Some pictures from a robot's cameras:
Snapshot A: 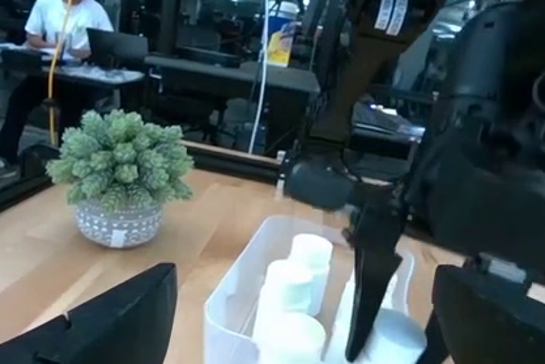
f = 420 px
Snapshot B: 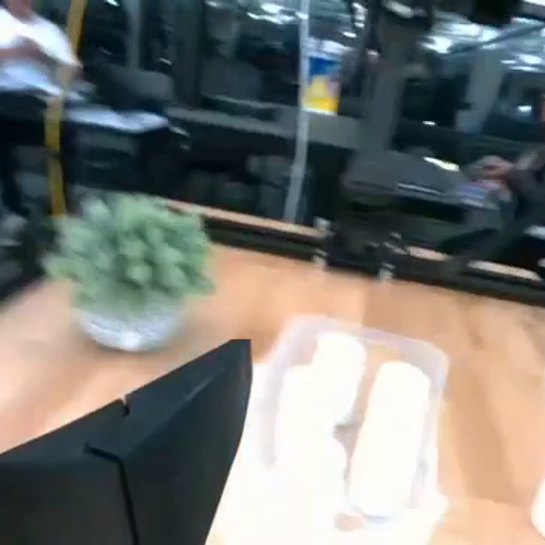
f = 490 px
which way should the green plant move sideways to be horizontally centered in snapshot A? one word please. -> Right.
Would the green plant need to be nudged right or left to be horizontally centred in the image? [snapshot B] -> Right.
